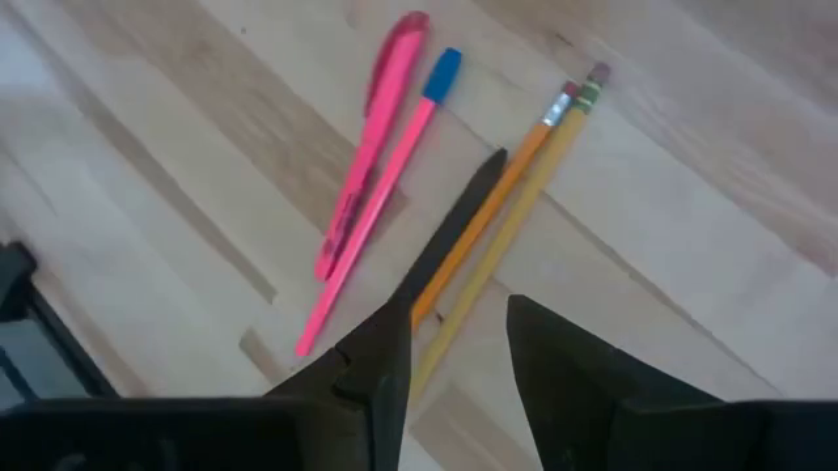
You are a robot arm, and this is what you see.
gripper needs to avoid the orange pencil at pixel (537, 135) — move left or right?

left

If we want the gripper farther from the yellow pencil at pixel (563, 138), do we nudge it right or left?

left

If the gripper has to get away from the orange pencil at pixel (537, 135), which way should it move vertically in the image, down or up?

down

